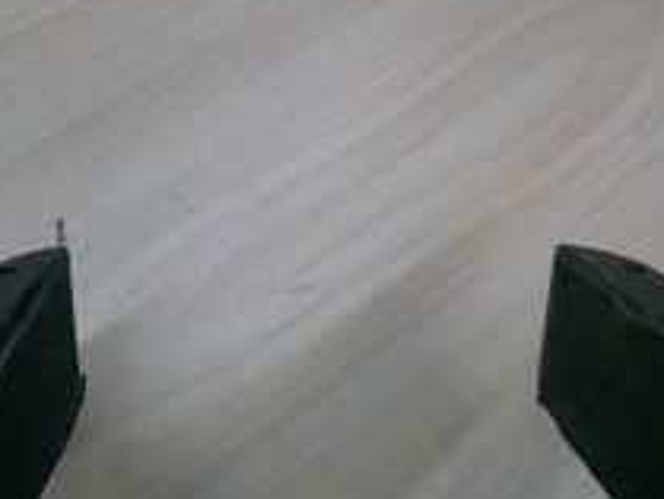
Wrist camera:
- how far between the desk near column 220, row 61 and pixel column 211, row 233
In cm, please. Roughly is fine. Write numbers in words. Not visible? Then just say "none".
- Four centimetres.
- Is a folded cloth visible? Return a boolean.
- False
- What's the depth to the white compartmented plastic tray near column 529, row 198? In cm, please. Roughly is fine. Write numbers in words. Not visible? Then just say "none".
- none
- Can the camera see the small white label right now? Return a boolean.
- False
